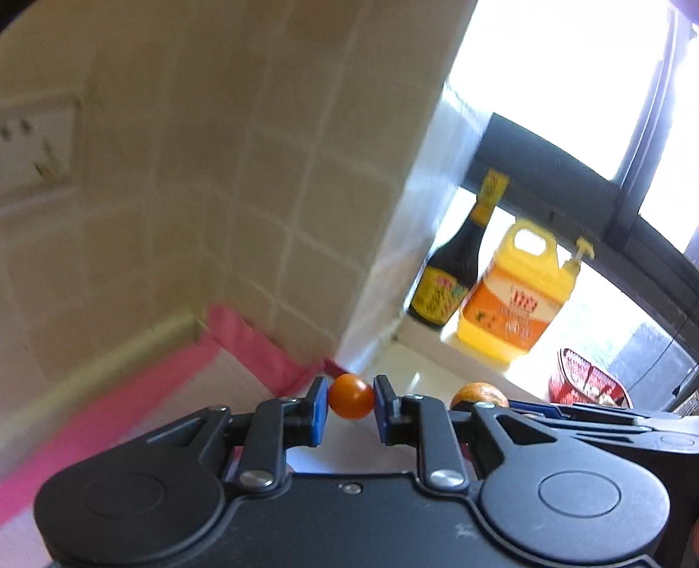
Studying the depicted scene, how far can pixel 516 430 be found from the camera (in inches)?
3.24

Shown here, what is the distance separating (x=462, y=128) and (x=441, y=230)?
0.217 meters

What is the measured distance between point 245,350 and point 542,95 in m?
0.562

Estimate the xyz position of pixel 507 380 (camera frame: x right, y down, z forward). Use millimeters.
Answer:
(258, 121, 489)

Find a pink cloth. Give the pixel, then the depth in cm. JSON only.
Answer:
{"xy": [109, 419], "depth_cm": 23.3}

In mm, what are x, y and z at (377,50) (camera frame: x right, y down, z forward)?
(18, -186, 178)

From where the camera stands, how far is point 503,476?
0.057 meters

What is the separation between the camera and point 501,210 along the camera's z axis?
441 millimetres

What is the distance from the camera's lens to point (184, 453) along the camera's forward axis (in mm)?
64

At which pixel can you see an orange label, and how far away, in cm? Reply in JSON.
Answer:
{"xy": [515, 297], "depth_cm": 44.5}

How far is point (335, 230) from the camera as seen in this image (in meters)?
0.254

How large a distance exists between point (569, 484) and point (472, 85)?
31.4 centimetres

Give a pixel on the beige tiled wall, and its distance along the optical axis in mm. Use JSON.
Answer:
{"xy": [196, 174], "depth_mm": 272}

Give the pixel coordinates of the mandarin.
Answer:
(480, 393)

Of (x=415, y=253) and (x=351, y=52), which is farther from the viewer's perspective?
(x=415, y=253)

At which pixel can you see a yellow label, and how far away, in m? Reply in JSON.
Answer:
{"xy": [439, 297], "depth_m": 0.488}

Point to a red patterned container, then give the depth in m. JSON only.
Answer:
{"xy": [585, 384], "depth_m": 0.436}

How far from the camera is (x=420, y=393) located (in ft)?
1.524

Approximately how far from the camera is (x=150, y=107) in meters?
0.184

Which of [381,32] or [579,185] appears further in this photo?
[579,185]

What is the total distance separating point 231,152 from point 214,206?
0.063m

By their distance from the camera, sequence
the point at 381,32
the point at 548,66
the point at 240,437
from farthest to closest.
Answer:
the point at 548,66 → the point at 381,32 → the point at 240,437

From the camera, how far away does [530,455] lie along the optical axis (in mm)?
62
